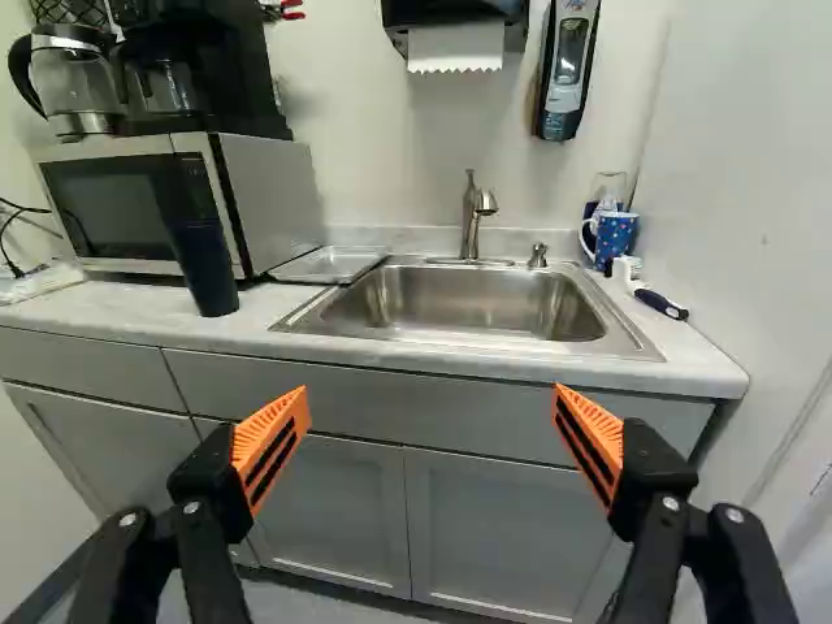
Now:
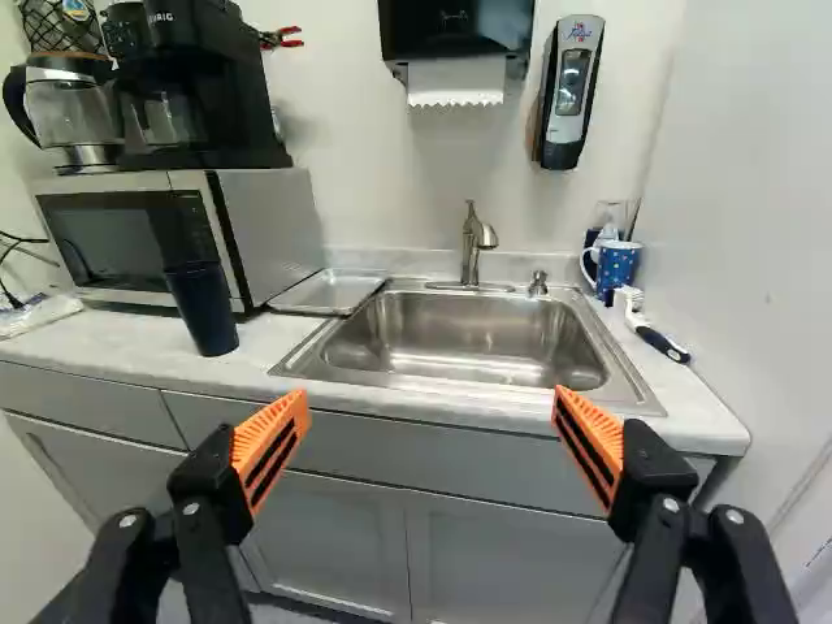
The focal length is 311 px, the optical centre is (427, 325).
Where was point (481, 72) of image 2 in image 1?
[480, 38]
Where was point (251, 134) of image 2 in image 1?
[252, 102]
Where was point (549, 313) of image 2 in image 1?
[548, 285]
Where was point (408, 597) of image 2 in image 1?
[408, 566]
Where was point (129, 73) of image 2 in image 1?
[133, 42]
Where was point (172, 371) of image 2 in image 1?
[173, 329]
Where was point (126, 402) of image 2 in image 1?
[127, 363]
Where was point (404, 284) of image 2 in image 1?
[404, 259]
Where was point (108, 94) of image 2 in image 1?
[112, 63]
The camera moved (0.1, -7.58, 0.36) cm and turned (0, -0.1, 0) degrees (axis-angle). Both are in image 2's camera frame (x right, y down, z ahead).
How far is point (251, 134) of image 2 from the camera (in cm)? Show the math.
In image 1: (252, 102)
Lens distortion: small
Without the rotation = (252, 102) rotated by (0, 0.1, 0) degrees = (253, 102)
Parallax in y = 102 - 134 = -32 px
Pixels from centre = 102 - 325 = -223 px
Depth = (focal length * move down - pixels from centre * move ahead) / parallax = (311 * (-7.58) - (-223) * 0.36) / (-32) = (-2357.38 - (-80.28)) / (-32) = -2277.1 / (-32) = 71.2 cm
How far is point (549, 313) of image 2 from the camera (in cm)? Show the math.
In image 1: (548, 285)
Lens distortion: small
Without the rotation = (548, 285) rotated by (0, 0.1, 0) degrees = (549, 285)
Parallax in y = 285 - 313 = -28 px
Pixels from centre = 285 - 325 = -40 px
Depth = (focal length * move down - pixels from centre * move ahead) / parallax = (311 * (-7.58) - (-40) * 0.36) / (-28) = (-2357.38 - (-14.4)) / (-28) = -2342.98 / (-28) = 83.7 cm
